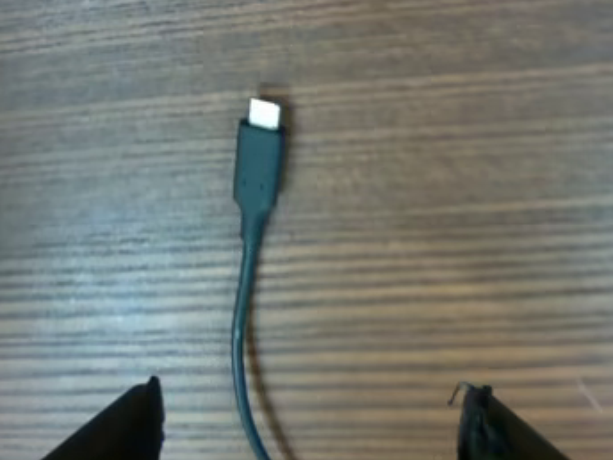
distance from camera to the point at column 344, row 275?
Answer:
~6.7 inches.
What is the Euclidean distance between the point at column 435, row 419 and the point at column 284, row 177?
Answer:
~3.9 inches.
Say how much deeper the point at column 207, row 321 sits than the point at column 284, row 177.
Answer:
~1.1 inches.
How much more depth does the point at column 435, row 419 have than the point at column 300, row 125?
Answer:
~1.8 inches.
